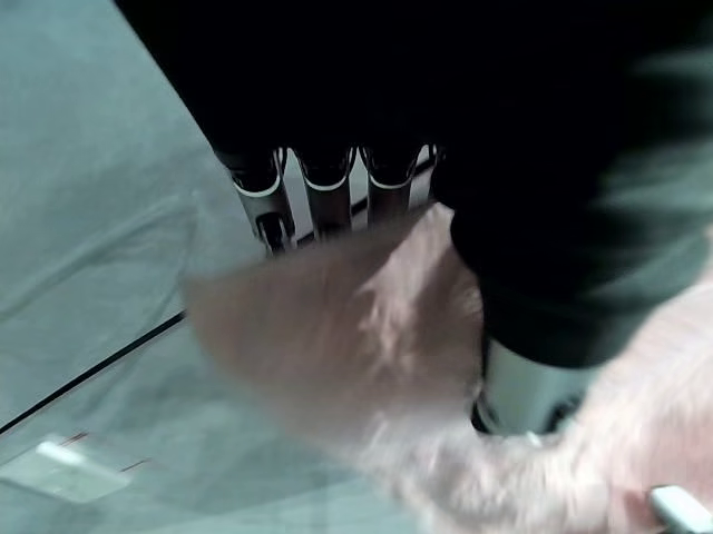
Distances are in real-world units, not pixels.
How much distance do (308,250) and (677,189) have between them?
121 millimetres

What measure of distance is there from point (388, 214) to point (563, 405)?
0.099 metres

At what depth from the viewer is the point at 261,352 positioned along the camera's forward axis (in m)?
0.177

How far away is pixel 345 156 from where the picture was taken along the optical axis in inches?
4.17

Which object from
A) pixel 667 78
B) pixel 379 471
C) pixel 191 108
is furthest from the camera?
pixel 379 471

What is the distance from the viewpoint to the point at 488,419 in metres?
0.145

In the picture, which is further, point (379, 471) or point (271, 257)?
point (379, 471)

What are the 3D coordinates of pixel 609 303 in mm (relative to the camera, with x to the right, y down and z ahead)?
(66, 4, 94)

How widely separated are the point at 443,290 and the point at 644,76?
113mm

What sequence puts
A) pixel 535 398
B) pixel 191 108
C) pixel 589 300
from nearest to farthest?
pixel 191 108 → pixel 589 300 → pixel 535 398

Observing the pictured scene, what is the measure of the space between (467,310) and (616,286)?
0.064 m

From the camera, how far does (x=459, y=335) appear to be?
0.490 ft

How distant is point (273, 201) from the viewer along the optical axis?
118 millimetres

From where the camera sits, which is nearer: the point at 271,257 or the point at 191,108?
the point at 191,108

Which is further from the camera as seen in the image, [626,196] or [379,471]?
[379,471]

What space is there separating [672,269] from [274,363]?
6.27 inches

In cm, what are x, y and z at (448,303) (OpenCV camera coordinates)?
(3.6, 0.7, 15.0)

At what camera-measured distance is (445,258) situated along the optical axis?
0.151 meters

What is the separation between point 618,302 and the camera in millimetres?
93

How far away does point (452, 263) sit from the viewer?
15.1 centimetres

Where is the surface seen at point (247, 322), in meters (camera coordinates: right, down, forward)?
(-0.058, 0.017, 0.174)

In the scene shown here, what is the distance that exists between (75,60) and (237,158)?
172 millimetres

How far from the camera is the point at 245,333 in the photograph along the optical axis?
17.5cm
